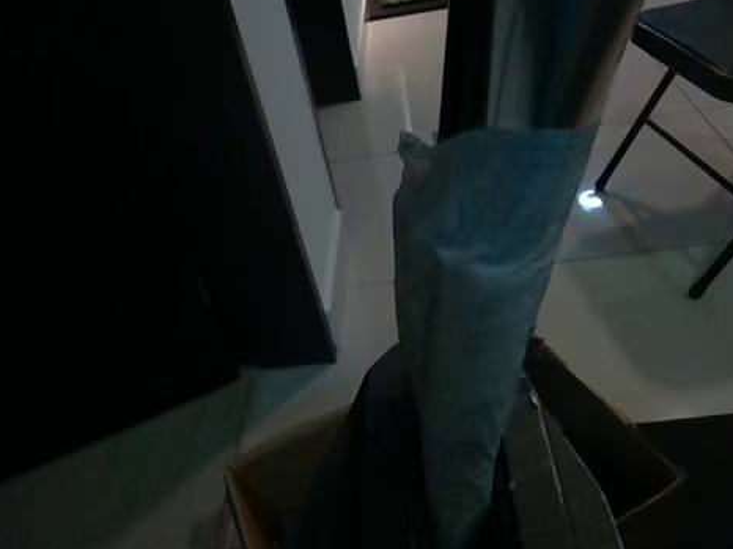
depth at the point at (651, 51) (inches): 44
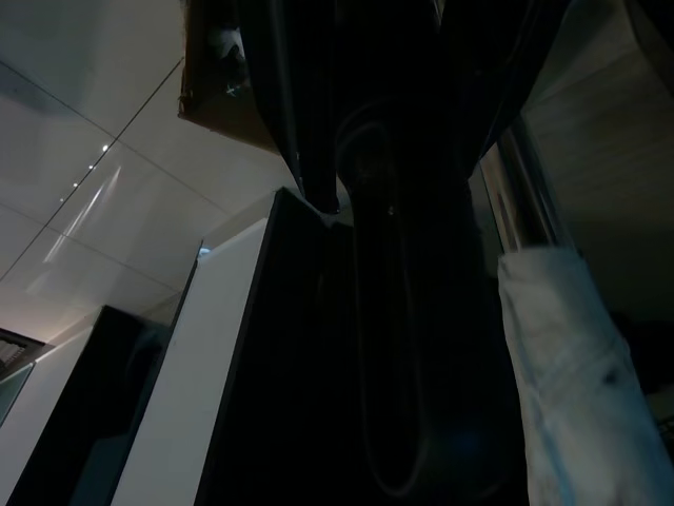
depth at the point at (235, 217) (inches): 46
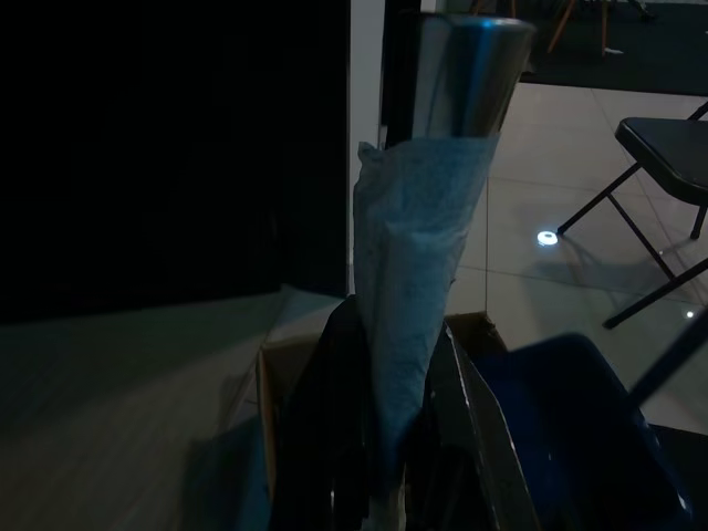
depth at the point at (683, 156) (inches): 39
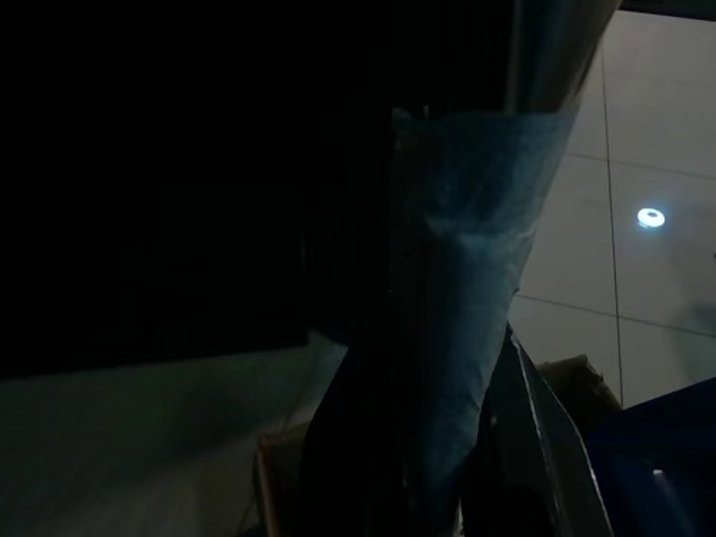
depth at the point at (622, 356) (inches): 39
